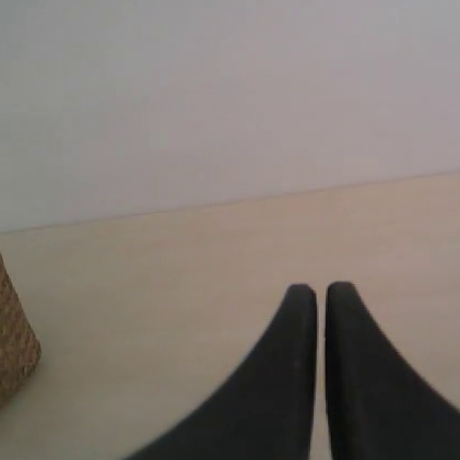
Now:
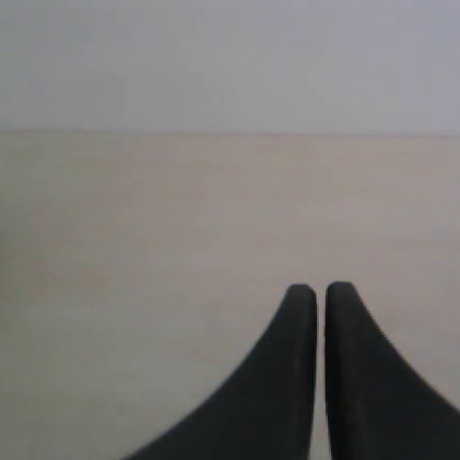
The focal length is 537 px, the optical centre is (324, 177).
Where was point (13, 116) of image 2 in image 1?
[57, 212]
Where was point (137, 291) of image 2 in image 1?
[188, 369]
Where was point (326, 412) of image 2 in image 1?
on the gripper
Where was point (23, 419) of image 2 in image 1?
out of view
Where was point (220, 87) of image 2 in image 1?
[244, 155]
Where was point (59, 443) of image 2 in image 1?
out of view
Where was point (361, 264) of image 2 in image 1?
[403, 312]
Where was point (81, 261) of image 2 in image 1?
[132, 346]
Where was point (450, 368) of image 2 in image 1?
out of view
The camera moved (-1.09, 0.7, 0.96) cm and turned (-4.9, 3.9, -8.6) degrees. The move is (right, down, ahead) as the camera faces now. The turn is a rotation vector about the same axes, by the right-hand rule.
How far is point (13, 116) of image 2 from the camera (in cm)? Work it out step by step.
Same point in image 1: (57, 212)
Lens distortion: small
Without the rotation = (57, 212) rotated by (4.9, -3.9, 8.6) degrees = (11, 122)
Shift in y = 122 − 116 = 6 px, too small to triangulate
Depth by eye ≈ 77.0 cm
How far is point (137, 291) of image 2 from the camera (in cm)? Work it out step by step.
Same point in image 1: (188, 369)
Lens distortion: small
Without the rotation = (188, 369) rotated by (4.9, -3.9, 8.6) degrees = (128, 297)
Shift in x = 128 − 137 = -9 px, too small to triangulate
Depth by eye ≈ 44.3 cm
